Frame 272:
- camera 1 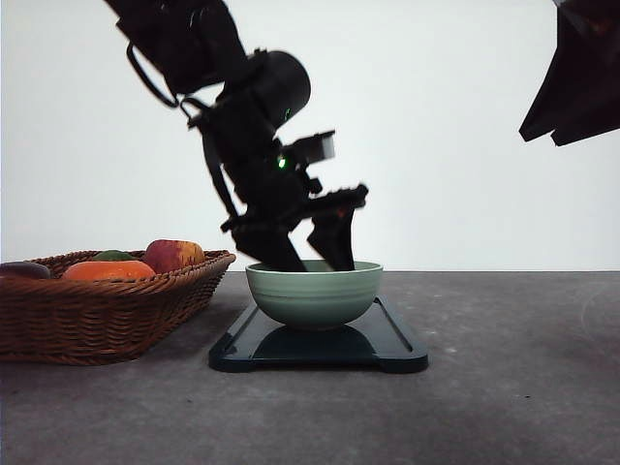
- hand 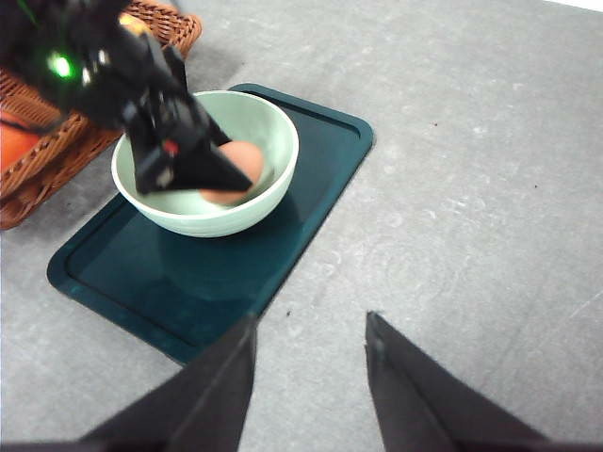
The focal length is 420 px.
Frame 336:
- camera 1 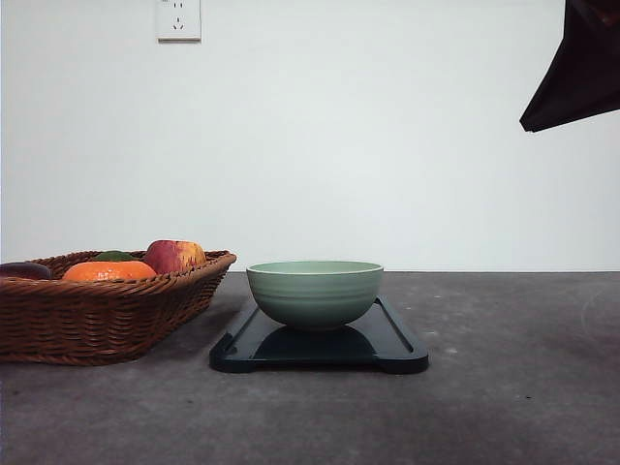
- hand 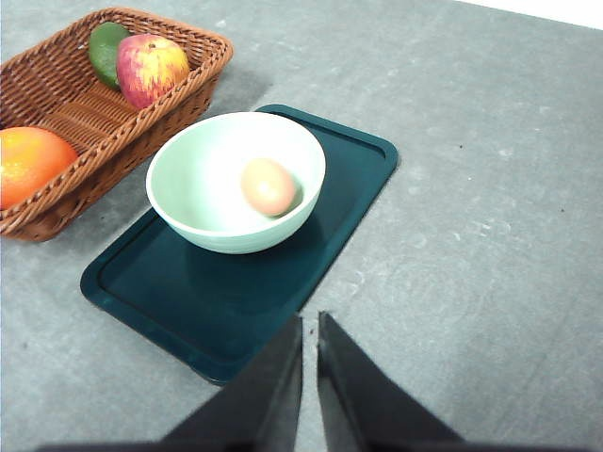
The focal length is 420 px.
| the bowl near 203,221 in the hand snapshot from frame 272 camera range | 27.9 cm |
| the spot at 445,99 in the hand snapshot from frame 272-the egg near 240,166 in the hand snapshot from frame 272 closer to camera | the egg near 240,166 in the hand snapshot from frame 272 |
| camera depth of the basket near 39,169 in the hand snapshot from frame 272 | 31.4 cm |
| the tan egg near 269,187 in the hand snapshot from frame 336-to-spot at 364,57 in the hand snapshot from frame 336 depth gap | 18.6 cm |
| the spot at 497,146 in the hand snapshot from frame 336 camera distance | 41.6 cm |
